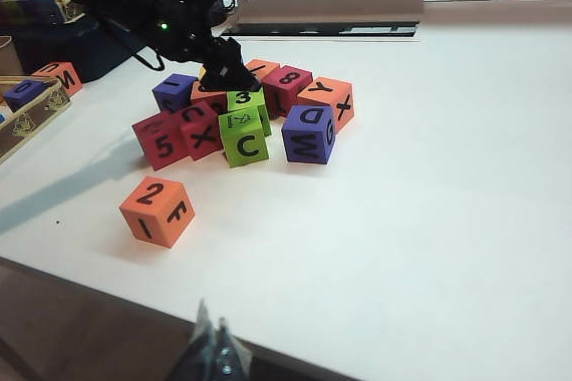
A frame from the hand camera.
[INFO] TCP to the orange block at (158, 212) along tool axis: 30.0 cm
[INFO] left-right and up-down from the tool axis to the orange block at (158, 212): 9.7 cm to the left, then 20.9 cm down
